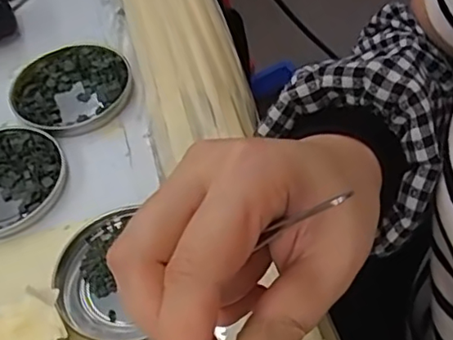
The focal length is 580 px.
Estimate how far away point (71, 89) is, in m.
0.39
